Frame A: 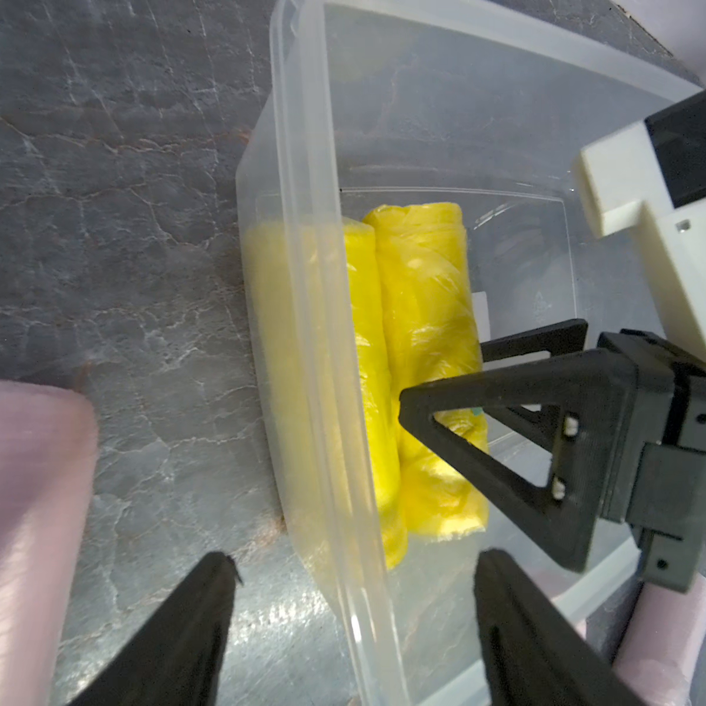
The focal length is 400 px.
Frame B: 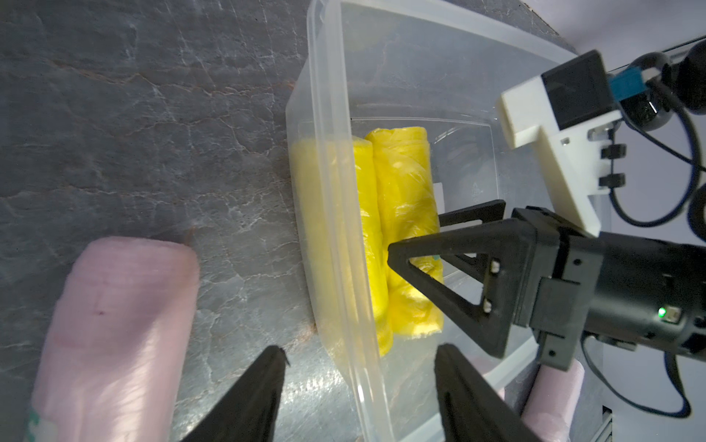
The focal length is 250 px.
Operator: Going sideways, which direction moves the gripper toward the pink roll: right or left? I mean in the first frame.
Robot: right
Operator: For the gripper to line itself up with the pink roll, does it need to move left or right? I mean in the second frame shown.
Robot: right
